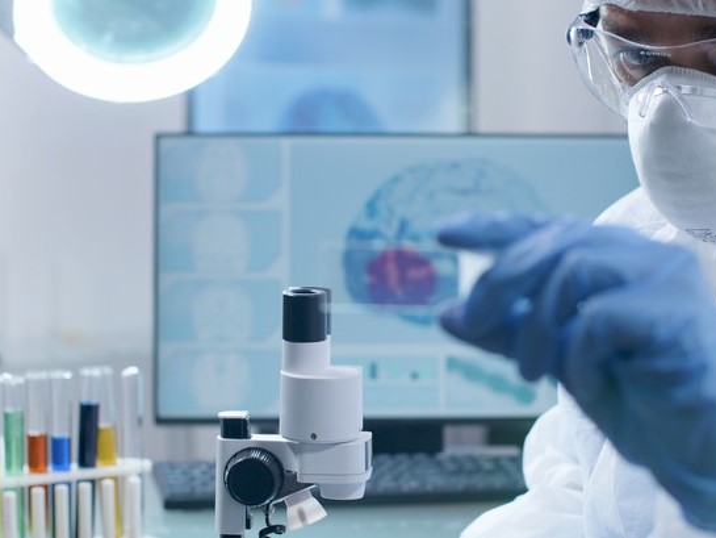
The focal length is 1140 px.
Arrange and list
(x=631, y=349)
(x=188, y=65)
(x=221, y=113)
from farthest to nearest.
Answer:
(x=221, y=113)
(x=188, y=65)
(x=631, y=349)

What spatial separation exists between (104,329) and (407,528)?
1.27m

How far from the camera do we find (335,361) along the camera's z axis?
158cm

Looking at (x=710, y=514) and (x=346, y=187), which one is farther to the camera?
(x=346, y=187)

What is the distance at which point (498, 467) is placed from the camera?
1538 mm

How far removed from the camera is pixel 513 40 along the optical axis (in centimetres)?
268

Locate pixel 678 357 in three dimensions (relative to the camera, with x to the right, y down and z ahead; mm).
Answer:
(169, 46, 595)

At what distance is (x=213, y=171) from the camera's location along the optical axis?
1.59 meters

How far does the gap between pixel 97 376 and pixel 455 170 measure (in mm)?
678

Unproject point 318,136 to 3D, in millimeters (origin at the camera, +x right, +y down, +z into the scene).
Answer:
(-55, -187, 1603)

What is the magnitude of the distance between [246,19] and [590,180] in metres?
0.81

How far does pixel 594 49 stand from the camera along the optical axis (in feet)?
3.87

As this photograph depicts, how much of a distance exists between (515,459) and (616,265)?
99 centimetres

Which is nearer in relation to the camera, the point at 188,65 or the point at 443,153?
the point at 188,65

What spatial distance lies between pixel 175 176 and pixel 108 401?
532 mm

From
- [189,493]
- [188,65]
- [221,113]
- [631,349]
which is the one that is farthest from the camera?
[221,113]

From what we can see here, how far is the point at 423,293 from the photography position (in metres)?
1.60

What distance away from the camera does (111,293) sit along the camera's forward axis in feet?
8.11

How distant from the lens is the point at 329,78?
8.98 feet

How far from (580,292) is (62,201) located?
1.99 m

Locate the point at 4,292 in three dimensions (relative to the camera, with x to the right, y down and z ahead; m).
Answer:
(-0.76, 0.05, 2.45)

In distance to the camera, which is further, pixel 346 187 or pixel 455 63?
pixel 455 63

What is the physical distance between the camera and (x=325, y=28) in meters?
2.76
